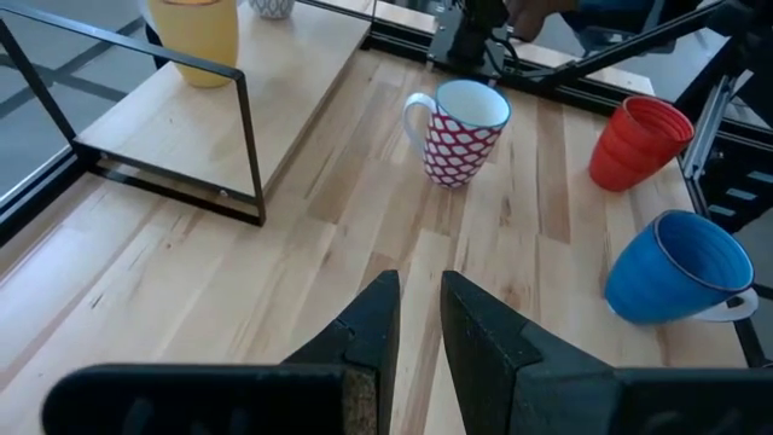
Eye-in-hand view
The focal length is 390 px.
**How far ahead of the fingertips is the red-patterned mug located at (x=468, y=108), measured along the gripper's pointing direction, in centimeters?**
37.3 cm

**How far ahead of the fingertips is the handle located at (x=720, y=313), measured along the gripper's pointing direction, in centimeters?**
22.6 cm

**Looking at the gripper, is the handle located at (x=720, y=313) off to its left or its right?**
right

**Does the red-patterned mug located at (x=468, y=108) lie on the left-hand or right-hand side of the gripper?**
right

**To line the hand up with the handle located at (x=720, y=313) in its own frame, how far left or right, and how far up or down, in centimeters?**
right by 31.0 cm, down by 15.7 cm

